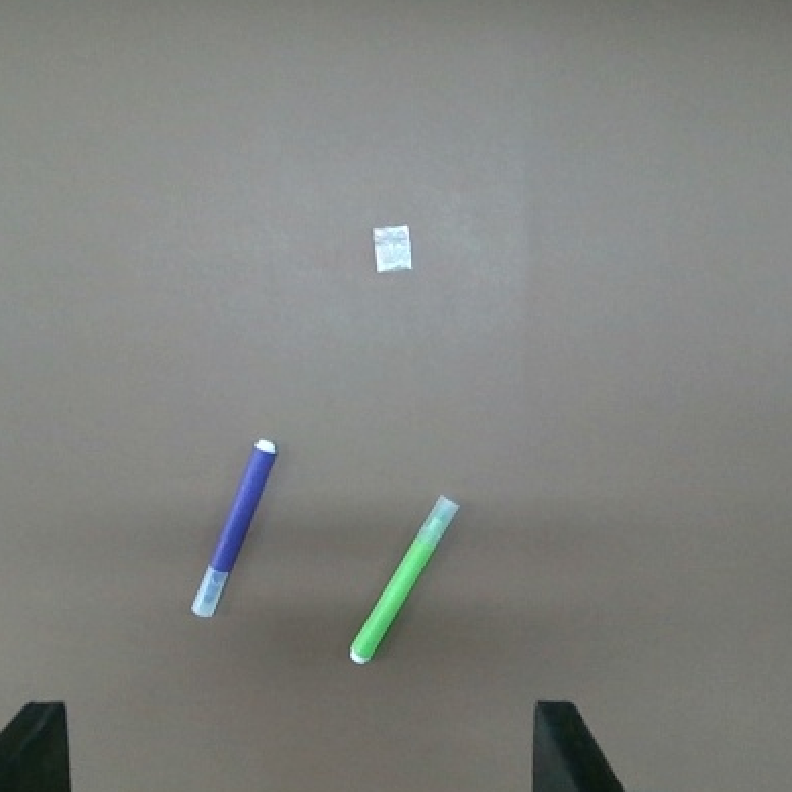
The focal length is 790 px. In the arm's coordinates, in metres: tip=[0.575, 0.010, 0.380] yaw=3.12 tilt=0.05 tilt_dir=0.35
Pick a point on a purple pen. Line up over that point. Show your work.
Purple pen: at (233, 528)
Where the gripper would land: (364, 452)
Error right in the image ~ -0.092 m
Error up in the image ~ -0.052 m
Image right, in the arm's axes = (cos(yaw), sin(yaw)) = (cos(3.12), sin(3.12)) = (-1.000, 0.022)
Image up, in the arm's axes = (-sin(yaw), cos(yaw)) = (-0.022, -1.000)
Move = error right * image right + error up * image up = -0.092 * (-1.000, 0.022) + (-0.052) * (-0.022, -1.000) = (0.093, 0.050) m
Goal = tip + move = (0.575, 0.010) + (0.093, 0.050) = (0.668, 0.060) m
Distance to move = sqrt(0.093**2 + 0.050**2) = 0.106 m
Lined up before the move (within 0.02 m)? 0.106 >= 0.02, so no
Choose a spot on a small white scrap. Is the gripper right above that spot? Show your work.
Small white scrap: at (389, 249)
Where the gripper would land: (364, 452)
Error right in the image ~ 0.019 m
Error up in the image ~ 0.138 m
Image right, in the arm's axes = (cos(yaw), sin(yaw)) = (cos(3.12), sin(3.12)) = (-1.000, 0.022)
Image up, in the arm's axes = (-sin(yaw), cos(yaw)) = (-0.022, -1.000)
Move = error right * image right + error up * image up = 0.019 * (-1.000, 0.022) + 0.138 * (-0.022, -1.000) = (-0.022, -0.138) m
Goal = tip + move = (0.575, 0.010) + (-0.022, -0.138) = (0.553, -0.128) m
Distance to move = sqrt((-0.022)**2 + (-0.138)**2) = 0.140 m
Lined up (within 0.02 m)? 0.140 >= 0.02, so no
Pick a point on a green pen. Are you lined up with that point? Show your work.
Green pen: at (404, 581)
Where the gripper would land: (364, 452)
Error right in the image ~ 0.027 m
Error up in the image ~ -0.088 m
Image right, in the arm's axes = (cos(yaw), sin(yaw)) = (cos(3.12), sin(3.12)) = (-1.000, 0.022)
Image up, in the arm's axes = (-sin(yaw), cos(yaw)) = (-0.022, -1.000)
Move = error right * image right + error up * image up = 0.027 * (-1.000, 0.022) + (-0.088) * (-0.022, -1.000) = (-0.025, 0.089) m
Goal = tip + move = (0.575, 0.010) + (-0.025, 0.089) = (0.550, 0.099) m
Distance to move = sqrt((-0.025)**2 + 0.089**2) = 0.092 m
Lined up (within 0.02 m)? 0.092 >= 0.02, so no
